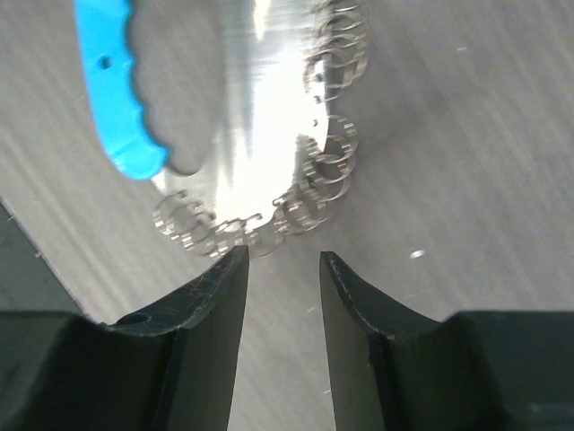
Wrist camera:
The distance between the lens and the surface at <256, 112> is seventeen centimetres.
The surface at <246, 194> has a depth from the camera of eighteen centimetres.
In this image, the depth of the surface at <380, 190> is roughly seventeen centimetres.
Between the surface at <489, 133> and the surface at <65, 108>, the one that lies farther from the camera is the surface at <65, 108>.
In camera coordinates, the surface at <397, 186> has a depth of seventeen centimetres.
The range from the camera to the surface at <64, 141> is nineteen centimetres.
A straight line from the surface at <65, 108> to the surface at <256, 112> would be eleven centimetres long.
